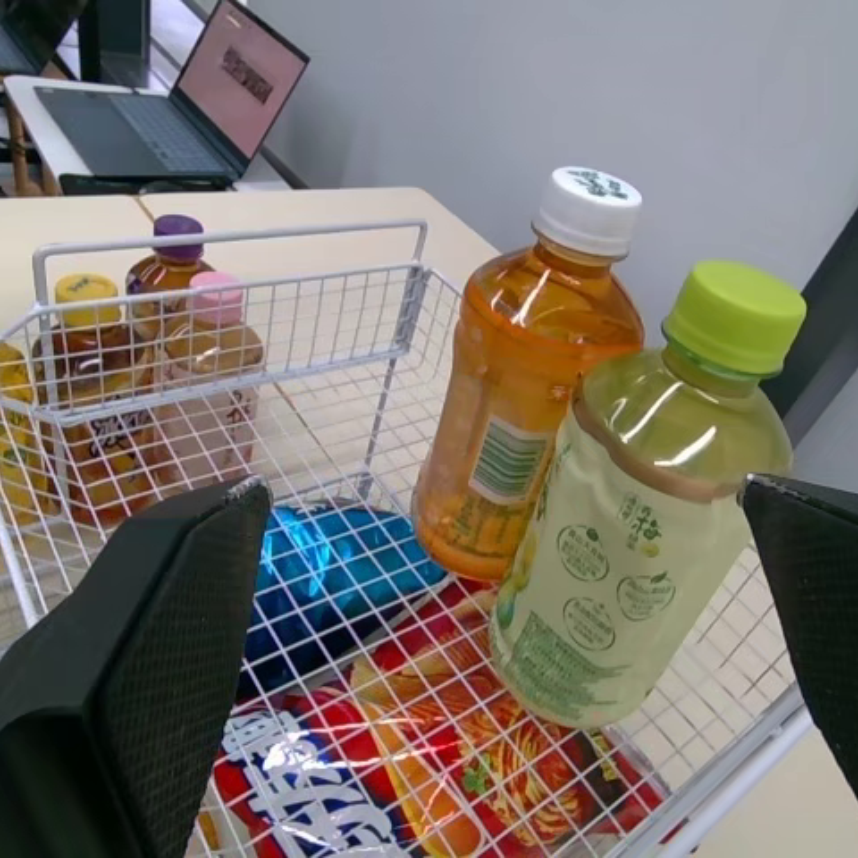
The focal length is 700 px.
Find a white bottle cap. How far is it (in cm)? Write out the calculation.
Position in the image: (590, 206)
Edges: (544, 196), (634, 226)
Span in pixels = √((634 − 544)² + (226 − 196)²) = 95 px
True span ≈ 2.7 cm
Depth = focal length × true span / span in pixels = 700 × 2.7 / 95 = 19.9 cm
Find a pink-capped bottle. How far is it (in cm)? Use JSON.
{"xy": [210, 347], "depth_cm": 38.6}
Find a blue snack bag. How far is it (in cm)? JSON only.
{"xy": [340, 567], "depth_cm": 33.2}
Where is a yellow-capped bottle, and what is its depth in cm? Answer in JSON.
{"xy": [639, 528], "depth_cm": 17.2}
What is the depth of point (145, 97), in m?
1.222
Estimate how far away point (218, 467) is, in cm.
42.8
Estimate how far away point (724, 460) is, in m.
0.167
